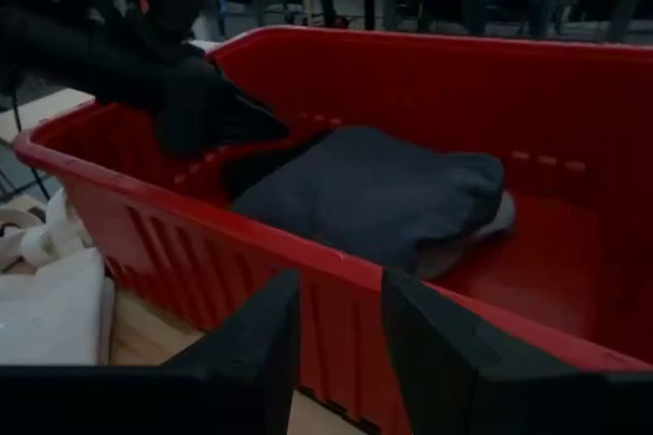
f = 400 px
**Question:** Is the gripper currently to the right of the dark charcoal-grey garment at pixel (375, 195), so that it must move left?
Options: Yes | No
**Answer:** No

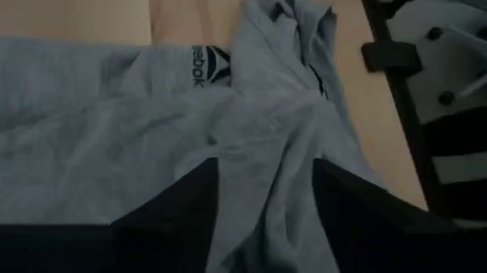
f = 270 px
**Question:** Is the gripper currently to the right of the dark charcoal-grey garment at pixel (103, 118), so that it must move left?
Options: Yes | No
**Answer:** Yes

